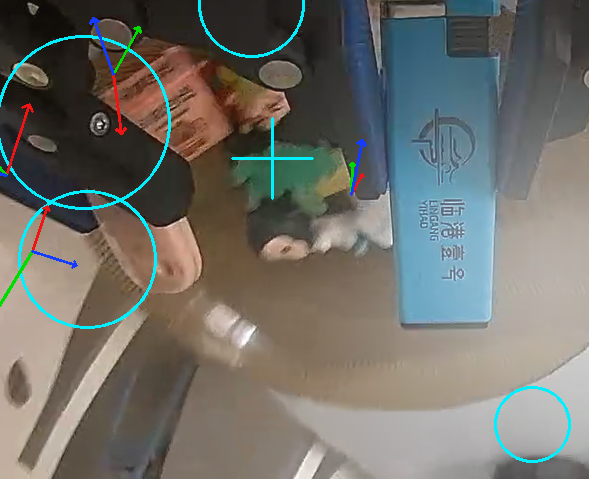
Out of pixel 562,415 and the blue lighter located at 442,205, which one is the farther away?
Pixel 562,415
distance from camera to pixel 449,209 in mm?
118 mm
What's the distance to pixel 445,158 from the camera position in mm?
112 mm
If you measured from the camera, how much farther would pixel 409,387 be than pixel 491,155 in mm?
215 mm
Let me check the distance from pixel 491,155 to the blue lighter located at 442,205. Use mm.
15 mm
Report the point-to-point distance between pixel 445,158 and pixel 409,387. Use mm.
240 mm
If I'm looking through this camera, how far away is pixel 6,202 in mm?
627 mm
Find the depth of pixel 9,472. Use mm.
587 mm
